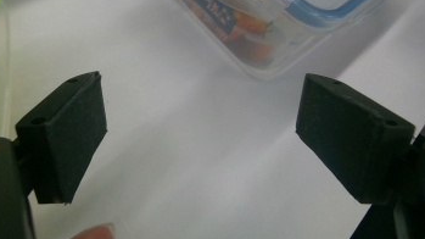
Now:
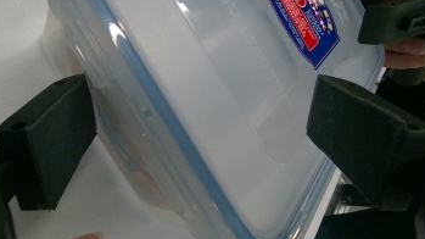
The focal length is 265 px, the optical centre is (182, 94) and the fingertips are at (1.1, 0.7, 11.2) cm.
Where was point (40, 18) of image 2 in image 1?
out of view
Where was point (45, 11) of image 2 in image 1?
out of view
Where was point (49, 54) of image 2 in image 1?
out of view
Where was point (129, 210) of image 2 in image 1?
[234, 73]
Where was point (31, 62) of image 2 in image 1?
out of view
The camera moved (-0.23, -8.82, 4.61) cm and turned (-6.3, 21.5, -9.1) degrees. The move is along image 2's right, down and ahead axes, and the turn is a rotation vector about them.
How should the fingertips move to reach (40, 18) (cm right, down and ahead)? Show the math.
Same point in image 1: out of view, so can't triangulate
Estimated depth ≈ 12.7 cm
Right of the camera = (x - centre x) × depth / focal length = (40 - 182) × 12.7 / 265 = -6.8 cm
Down from the camera = (y - centre y) × depth / focal length = (18 - 94) × 12.7 / 265 = -3.6 cm
From the fingertips = (right, down, depth) - fingertips = (-6.8, -3.6, 12.7) - (1.1, 0.7, 11.2) = (-7.9, -4.3, 1.5) cm
Between the fingers? no
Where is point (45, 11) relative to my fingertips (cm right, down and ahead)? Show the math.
Same point in image 1: out of view, so can't triangulate
Estimated depth ≈ 12.9 cm
Right of the camera = (x - centre x) × depth / focal length = (45 - 182) × 12.9 / 265 = -6.7 cm
Down from the camera = (y - centre y) × depth / focal length = (11 - 94) × 12.9 / 265 = -4.0 cm
From the fingertips = (right, down, depth) - fingertips = (-6.7, -4.0, 12.9) - (1.1, 0.7, 11.2) = (-7.8, -4.7, 1.7) cm
Between the fingers? no
